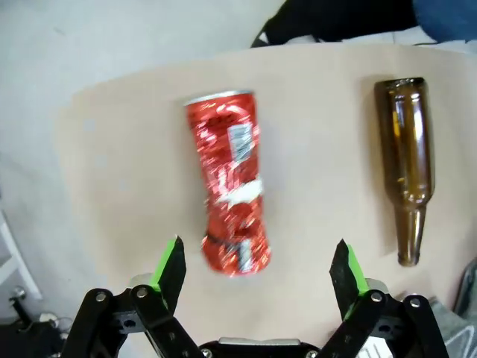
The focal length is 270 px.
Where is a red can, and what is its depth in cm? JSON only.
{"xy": [222, 118], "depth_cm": 17.0}
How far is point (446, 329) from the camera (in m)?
0.252
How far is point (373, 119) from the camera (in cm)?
24.1
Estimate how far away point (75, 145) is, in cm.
20.2
